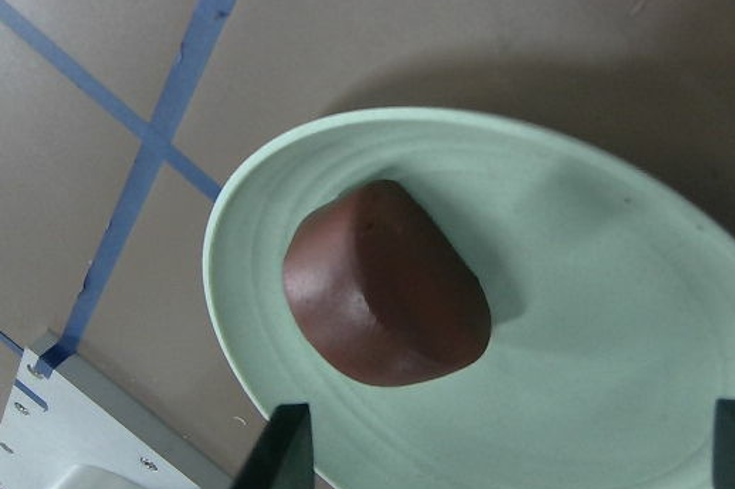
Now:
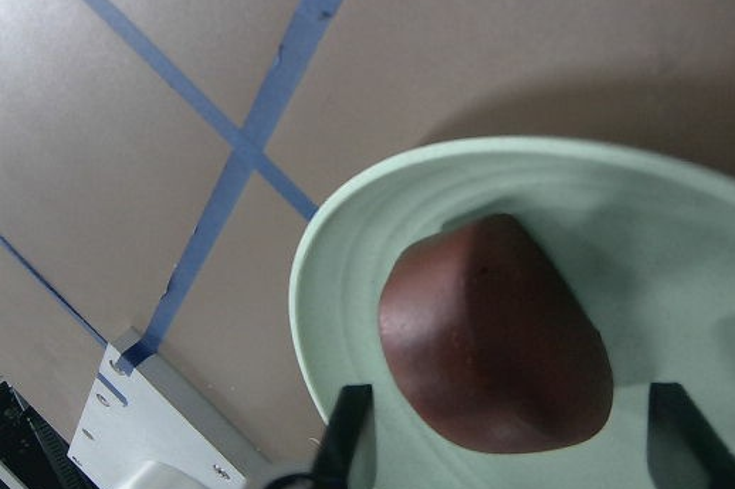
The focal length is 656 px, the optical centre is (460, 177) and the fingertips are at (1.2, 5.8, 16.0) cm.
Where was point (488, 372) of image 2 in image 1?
[380, 313]
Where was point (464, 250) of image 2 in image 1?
[353, 210]
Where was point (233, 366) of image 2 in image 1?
[154, 356]
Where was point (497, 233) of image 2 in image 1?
[381, 195]
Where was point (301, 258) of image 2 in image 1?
[211, 234]
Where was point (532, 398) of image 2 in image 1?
[419, 331]
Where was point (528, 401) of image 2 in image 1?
[418, 335]
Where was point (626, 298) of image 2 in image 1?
[494, 243]
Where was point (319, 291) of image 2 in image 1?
[231, 265]
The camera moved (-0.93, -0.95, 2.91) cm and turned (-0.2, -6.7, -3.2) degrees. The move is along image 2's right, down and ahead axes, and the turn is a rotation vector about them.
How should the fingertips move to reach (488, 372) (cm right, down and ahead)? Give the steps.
Same point in image 1: (380, 313)
Lens distortion: small
With the camera's turn undone = (380, 313) rotated by (0.2, 6.7, 3.2) degrees = (450, 307)
Disparity in y = 307 - 372 = -65 px
Pixels from centre = 307 - 177 = 130 px
Depth = (focal length * move down - pixels from centre * move ahead) / disparity = (656 * (-0.95) - 130 * 2.91) / (-65) = (-623.2 - 378.3) / (-65) = -1001.5 / (-65) = 15.4 cm
Right of the camera = (x - centre x) * depth / focal length = (488 - 460) * 15.4 / 656 = 0.7 cm
Down from the camera = (y - centre y) * depth / focal length = (372 - 177) * 15.4 / 656 = 4.6 cm
From the fingertips = (right, down, depth) - fingertips = (0.7, 4.6, 15.4) - (1.2, 5.8, 16.0) = (-0.5, -1.2, -0.6) cm
Would the fingertips close on that exact spot? maybe
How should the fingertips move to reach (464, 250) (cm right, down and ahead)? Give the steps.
Same point in image 1: (353, 210)
Lens distortion: small
With the camera's turn undone = (353, 210) rotated by (0.2, 6.7, 3.2) degrees = (429, 203)
Disparity in y = 203 - 250 = -47 px
Pixels from centre = 203 - 177 = 26 px
Depth = (focal length * move down - pixels from centre * move ahead) / disparity = (656 * (-0.95) - 26 * 2.91) / (-47) = (-623.2 - 75.66) / (-47) = -698.86 / (-47) = 14.9 cm
Right of the camera = (x - centre x) * depth / focal length = (464 - 460) * 14.9 / 656 = 0.1 cm
Down from the camera = (y - centre y) * depth / focal length = (250 - 177) * 14.9 / 656 = 1.7 cm
From the fingertips = (right, down, depth) - fingertips = (0.1, 1.7, 14.9) - (1.2, 5.8, 16.0) = (-1.1, -4.1, -1.1) cm
Would the fingertips close on that exact spot? no
